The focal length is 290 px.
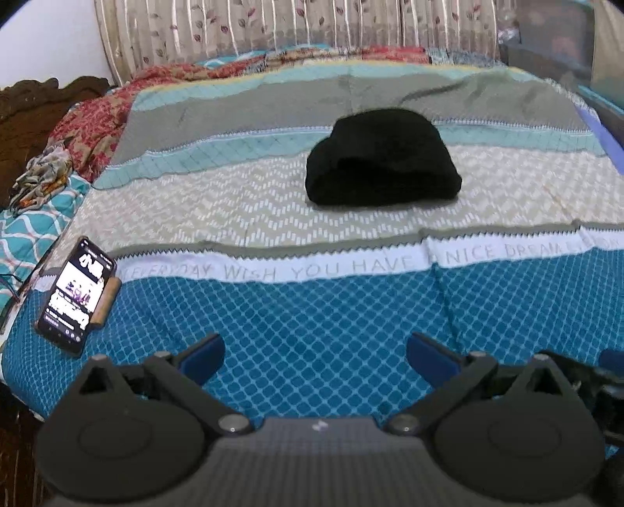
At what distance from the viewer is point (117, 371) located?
0.242ft

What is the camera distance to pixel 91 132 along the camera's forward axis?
24.46 inches

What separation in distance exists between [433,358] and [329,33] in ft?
5.42

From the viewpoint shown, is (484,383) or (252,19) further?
(252,19)

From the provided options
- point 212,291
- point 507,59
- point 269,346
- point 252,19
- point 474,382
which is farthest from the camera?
point 252,19

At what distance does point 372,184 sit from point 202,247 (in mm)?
234

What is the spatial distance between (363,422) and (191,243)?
36.1cm

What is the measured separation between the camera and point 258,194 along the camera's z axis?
44.1 cm

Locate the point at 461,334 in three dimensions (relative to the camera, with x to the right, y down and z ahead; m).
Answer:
(0.122, 0.060, 0.223)

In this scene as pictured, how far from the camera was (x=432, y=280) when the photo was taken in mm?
273

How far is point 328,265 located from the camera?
12.46 inches

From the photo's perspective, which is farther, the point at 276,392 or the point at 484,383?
the point at 276,392

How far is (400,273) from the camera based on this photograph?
28.7 cm

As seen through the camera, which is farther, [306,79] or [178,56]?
[178,56]

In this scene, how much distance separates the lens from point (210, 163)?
0.56 m

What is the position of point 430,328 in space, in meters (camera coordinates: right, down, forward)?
(0.097, 0.056, 0.237)

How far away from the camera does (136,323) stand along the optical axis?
285 millimetres

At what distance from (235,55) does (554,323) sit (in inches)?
68.25

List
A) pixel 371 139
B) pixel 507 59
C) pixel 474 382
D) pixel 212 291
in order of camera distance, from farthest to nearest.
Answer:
pixel 507 59 > pixel 371 139 > pixel 212 291 > pixel 474 382

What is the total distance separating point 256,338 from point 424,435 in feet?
0.74

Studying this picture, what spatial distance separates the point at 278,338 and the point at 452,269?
0.19 meters

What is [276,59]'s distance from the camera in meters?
0.97

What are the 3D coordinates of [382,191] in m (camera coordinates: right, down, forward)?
(0.082, -0.094, 0.363)
